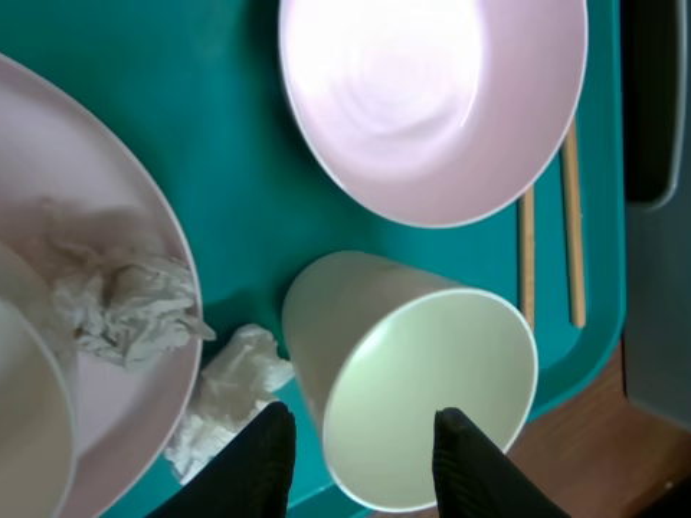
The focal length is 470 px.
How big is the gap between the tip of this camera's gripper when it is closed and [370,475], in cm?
6.7

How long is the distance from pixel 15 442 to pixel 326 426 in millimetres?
113

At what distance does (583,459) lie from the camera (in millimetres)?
326

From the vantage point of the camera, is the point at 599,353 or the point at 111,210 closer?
the point at 111,210

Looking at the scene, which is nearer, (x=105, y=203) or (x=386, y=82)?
(x=105, y=203)

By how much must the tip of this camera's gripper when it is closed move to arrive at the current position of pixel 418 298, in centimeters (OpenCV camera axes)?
(1.7, -2.3, 3.6)

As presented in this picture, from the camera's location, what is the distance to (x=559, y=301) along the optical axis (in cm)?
27.1

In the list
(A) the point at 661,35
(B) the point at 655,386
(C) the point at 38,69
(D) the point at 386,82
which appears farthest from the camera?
(B) the point at 655,386

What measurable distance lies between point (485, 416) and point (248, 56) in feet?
0.516

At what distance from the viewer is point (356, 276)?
168 millimetres

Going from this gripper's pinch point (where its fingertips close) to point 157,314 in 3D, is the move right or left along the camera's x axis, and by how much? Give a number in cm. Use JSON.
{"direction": "left", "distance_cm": 6.3}

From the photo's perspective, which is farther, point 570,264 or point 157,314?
point 570,264

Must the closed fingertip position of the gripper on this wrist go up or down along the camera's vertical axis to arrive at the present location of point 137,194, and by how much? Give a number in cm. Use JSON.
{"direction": "up", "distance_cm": 5.5}

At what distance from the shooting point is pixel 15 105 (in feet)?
0.472

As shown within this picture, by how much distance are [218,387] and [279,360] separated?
2.7cm

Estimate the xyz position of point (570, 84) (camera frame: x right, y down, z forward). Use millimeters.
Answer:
(87, -67, 175)

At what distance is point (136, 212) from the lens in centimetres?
16.0

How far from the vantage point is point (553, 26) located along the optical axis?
17.3cm

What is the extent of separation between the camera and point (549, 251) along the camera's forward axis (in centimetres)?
25.6

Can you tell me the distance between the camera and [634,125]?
0.816 feet

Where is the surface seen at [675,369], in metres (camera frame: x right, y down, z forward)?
(0.205, 0.068, 0.279)

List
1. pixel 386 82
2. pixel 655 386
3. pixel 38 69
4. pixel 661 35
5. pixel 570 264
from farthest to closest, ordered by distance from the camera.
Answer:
pixel 655 386, pixel 570 264, pixel 661 35, pixel 386 82, pixel 38 69

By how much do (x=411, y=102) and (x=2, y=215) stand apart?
6.08 inches

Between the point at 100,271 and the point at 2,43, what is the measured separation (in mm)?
75

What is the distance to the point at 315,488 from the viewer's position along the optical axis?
0.241 meters

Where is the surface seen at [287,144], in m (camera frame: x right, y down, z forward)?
(-0.023, -0.045, 0.187)

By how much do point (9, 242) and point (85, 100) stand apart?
0.174ft
